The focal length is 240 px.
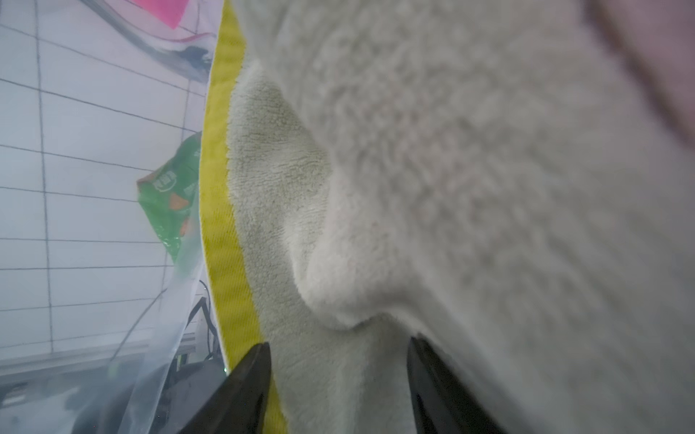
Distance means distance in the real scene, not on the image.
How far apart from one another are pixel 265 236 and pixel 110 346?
618 millimetres

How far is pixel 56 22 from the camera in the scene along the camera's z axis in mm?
316

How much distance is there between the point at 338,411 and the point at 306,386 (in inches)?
0.62

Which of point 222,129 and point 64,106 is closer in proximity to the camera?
point 222,129

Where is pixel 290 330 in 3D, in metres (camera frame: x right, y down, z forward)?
(-0.022, 0.046, 0.106)

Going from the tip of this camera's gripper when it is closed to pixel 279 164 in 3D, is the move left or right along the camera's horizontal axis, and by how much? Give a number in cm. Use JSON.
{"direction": "left", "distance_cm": 3.0}

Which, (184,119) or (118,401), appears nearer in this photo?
(118,401)

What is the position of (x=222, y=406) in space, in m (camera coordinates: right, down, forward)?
(-0.031, 0.046, 0.063)

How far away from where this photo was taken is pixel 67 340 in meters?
0.450

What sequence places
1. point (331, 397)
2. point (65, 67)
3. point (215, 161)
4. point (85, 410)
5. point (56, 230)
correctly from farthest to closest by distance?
point (56, 230), point (65, 67), point (85, 410), point (215, 161), point (331, 397)

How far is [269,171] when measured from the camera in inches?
4.57

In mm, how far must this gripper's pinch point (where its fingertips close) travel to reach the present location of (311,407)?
25

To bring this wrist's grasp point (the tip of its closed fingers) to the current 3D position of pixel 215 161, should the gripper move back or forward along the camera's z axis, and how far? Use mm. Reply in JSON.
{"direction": "forward", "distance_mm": 27}

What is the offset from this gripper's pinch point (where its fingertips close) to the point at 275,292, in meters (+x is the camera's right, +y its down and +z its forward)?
(-0.030, -0.019, 0.015)

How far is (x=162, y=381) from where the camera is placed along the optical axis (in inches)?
10.22

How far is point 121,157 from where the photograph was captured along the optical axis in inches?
15.94

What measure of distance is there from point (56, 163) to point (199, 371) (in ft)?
1.209

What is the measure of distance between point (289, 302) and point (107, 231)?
0.510 metres

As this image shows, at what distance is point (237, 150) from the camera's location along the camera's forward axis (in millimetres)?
120

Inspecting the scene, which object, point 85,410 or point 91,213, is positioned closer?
point 85,410

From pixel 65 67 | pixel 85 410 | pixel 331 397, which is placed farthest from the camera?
pixel 65 67

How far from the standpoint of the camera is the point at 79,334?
0.458 meters

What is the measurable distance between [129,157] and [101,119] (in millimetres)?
60

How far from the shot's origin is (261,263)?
113 mm

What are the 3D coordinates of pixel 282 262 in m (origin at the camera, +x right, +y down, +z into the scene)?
(-0.027, 0.020, 0.112)

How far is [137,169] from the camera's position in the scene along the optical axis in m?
0.423
